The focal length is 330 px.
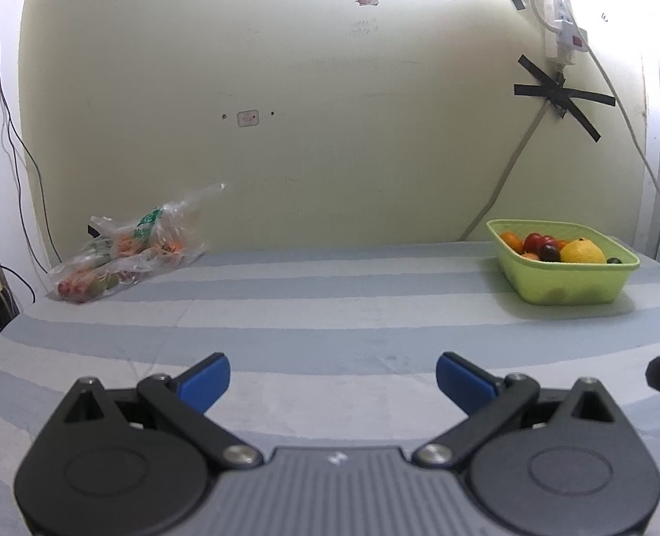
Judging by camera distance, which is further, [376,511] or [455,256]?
[455,256]

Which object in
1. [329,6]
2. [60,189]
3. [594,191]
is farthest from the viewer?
[60,189]

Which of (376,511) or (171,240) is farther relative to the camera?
(171,240)

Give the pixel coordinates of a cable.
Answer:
(507, 179)

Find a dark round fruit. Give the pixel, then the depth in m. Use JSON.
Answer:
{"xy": [549, 252], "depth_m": 0.296}

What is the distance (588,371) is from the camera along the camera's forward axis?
0.19 m

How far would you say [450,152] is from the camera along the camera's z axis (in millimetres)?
451

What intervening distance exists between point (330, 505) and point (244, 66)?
51.9 cm

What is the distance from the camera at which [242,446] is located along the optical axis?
2.43 inches

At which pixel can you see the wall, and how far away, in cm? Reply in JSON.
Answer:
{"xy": [330, 108], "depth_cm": 43.8}

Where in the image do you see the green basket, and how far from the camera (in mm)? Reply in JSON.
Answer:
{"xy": [569, 287], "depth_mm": 267}

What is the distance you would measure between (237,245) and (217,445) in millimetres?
495

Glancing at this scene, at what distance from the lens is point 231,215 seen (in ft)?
1.68

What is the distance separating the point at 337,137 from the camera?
0.46m

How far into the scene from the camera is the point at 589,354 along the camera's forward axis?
21.0 cm

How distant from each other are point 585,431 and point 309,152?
1.552 feet

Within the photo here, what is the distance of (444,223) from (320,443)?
40.7cm

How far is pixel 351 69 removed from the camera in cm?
41.1

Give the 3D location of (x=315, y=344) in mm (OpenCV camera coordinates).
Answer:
(-12, 67, 281)

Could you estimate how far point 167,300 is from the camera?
384mm

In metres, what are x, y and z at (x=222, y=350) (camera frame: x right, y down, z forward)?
(-0.099, 0.074, 0.283)

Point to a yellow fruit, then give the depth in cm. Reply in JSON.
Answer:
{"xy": [582, 252], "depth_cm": 27.0}

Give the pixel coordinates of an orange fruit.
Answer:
(511, 240)
